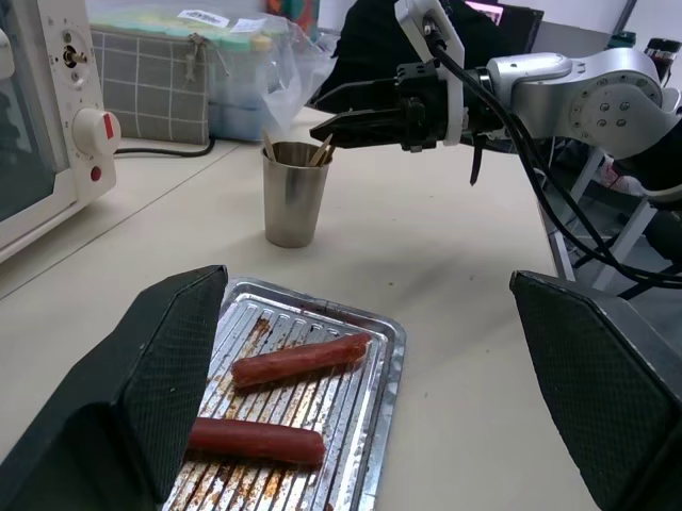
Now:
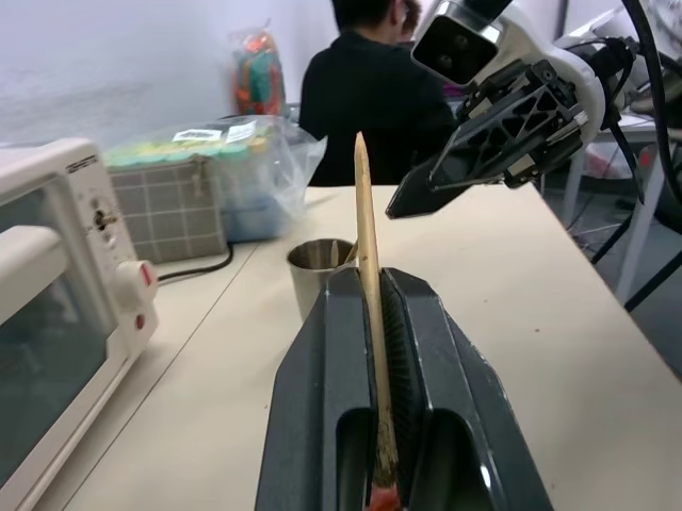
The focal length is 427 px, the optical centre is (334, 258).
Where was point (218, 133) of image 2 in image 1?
[226, 21]
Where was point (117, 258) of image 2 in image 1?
[83, 101]
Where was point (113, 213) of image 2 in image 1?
[86, 53]
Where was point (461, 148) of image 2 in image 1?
moved
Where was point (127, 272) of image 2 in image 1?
[89, 117]
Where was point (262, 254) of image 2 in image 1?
[241, 154]
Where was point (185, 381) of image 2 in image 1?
[128, 241]
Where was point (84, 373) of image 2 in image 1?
[26, 198]
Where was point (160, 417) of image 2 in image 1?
[94, 264]
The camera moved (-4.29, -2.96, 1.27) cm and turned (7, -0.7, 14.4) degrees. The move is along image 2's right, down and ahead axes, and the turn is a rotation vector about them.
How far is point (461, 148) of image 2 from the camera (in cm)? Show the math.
Same point in image 1: it moved, so can't triangulate
Estimated depth ≈ 20.9 cm
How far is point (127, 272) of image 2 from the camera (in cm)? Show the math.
Same point in image 1: (89, 117)
Lens distortion: small
Corrected for the turn = (89, 117) rotated by (-7, 0.7, -14.4) degrees = (81, 235)
Disparity in x = 81 − 127 = -46 px
Pixels from centre = 81 − 334 = -253 px
Depth = (focal length × move right − pixels from centre × move ahead) / disparity = (427 × (-4.29) − (-253) × 1.27) / (-46) = (-1831.83 − (-321.31)) / (-46) = -1510.52 / (-46) = 32.8 cm
